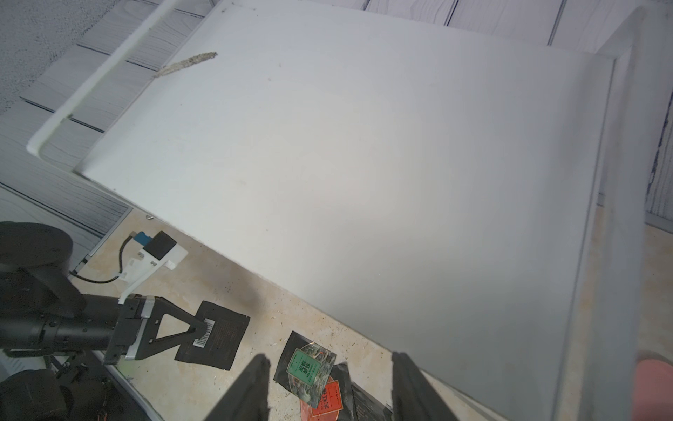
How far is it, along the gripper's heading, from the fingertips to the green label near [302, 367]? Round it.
19 cm
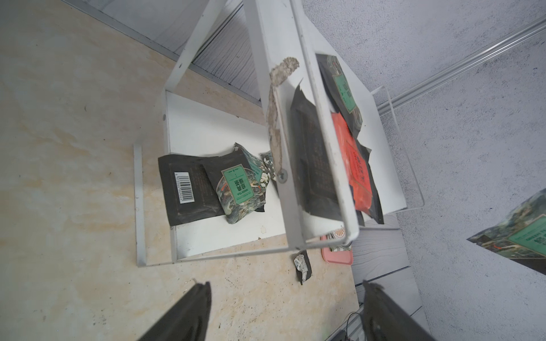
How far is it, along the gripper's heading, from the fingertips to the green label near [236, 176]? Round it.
18 cm
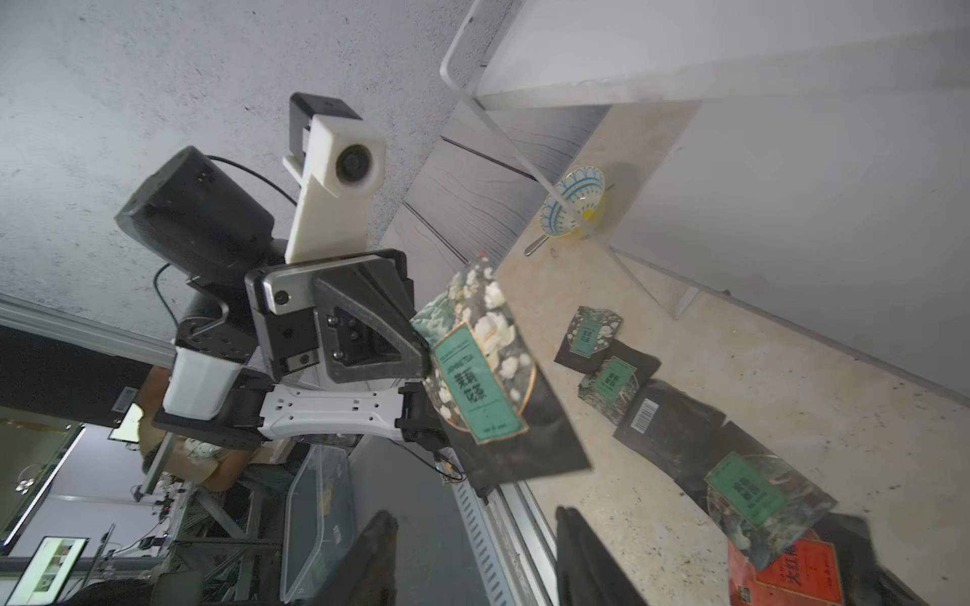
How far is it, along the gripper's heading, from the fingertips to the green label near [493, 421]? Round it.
5 cm
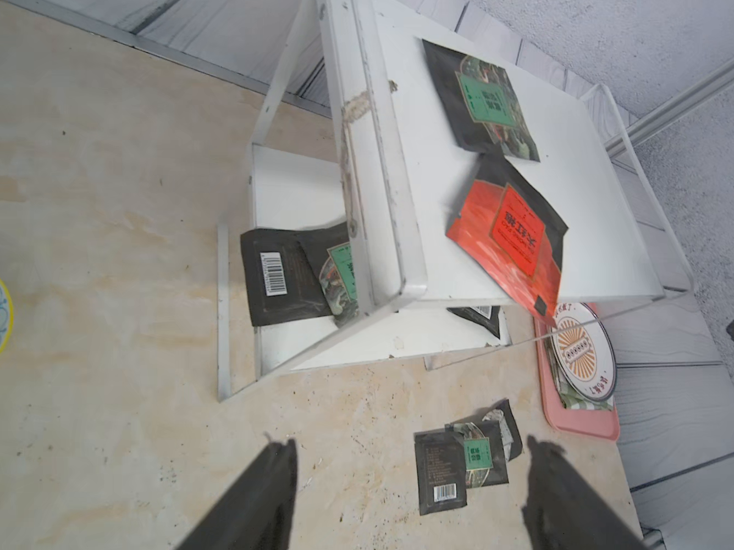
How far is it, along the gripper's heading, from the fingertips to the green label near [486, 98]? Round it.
20 cm
